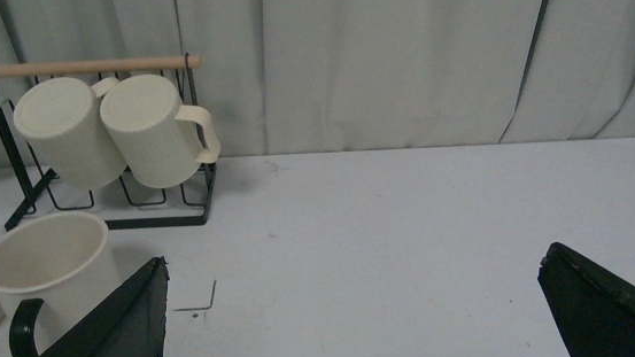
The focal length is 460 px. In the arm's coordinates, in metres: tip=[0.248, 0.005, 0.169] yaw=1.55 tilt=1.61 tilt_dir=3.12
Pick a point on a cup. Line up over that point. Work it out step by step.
Cup: at (149, 123)
Going straight down, the gripper lands: below the picture
Gap right in the picture ≈ -0.148 m
Gap up in the picture ≈ 0.307 m
Picture right, in the arm's axes = (cos(yaw), sin(yaw)) = (cos(1.55), sin(1.55)) = (0.021, 1.000)
Picture up, in the arm's axes = (-sin(yaw), cos(yaw)) = (-1.000, 0.021)
Move = gap right × picture right + gap up × picture up = -0.148 × (0.021, 1.000) + 0.307 × (-1.000, 0.021) = (-0.310, -0.142) m
Target = tip + move = (0.248, 0.005) + (-0.310, -0.142) = (-0.062, -0.137) m
Length of the move = √((-0.310)² + (-0.142)²) = 0.341 m
Lined up already (within 0.02 m)? 0.341 ≥ 0.02, so no
